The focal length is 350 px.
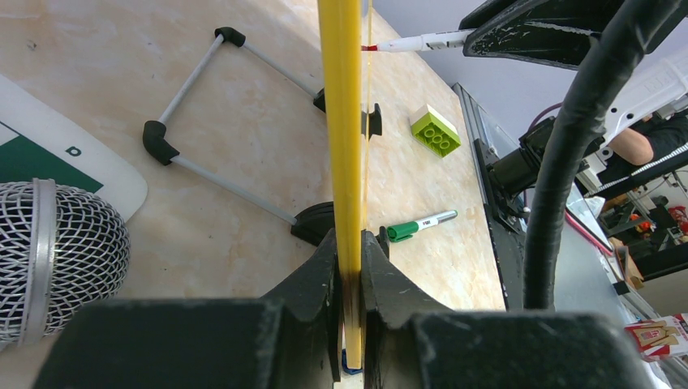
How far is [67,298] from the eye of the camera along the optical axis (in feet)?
0.34

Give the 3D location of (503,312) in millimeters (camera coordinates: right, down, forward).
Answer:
(15, 11, 34)

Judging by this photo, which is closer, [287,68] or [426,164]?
[287,68]

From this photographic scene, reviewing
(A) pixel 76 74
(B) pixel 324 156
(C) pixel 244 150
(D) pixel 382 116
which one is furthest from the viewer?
(D) pixel 382 116

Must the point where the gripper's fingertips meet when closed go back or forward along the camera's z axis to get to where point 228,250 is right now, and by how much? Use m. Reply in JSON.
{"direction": "forward", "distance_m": 0.042}

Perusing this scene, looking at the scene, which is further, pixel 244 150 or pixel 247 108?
pixel 247 108

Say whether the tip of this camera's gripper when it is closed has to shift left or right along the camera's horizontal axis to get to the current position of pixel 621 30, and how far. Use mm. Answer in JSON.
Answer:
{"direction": "right", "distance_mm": 50}

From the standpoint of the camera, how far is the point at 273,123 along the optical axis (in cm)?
27.5

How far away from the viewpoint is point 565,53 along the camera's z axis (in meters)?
0.22

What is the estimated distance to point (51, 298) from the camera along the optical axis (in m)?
0.10

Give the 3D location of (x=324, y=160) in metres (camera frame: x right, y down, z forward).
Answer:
(-0.021, -0.028, 0.296)

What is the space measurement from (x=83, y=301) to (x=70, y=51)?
0.15 meters

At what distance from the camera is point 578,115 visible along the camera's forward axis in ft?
0.24

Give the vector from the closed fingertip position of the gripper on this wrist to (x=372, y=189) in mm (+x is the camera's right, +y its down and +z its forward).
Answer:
(21, -24, 176)

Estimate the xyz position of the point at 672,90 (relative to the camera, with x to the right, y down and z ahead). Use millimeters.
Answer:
(390, -126, 419)

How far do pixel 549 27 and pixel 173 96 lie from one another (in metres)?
0.23

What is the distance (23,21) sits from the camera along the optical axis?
0.18 m

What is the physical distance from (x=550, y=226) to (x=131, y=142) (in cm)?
19.6

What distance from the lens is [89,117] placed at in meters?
0.18

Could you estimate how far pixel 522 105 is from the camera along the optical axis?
81.8 centimetres

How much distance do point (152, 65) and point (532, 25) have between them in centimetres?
23.7

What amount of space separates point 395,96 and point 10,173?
1.394 feet

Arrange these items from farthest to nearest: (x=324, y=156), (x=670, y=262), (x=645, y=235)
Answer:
(x=645, y=235) → (x=670, y=262) → (x=324, y=156)

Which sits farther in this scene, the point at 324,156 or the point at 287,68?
the point at 287,68

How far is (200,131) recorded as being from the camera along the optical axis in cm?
22.1

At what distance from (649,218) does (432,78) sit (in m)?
4.94

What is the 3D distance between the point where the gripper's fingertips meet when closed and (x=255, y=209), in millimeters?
92
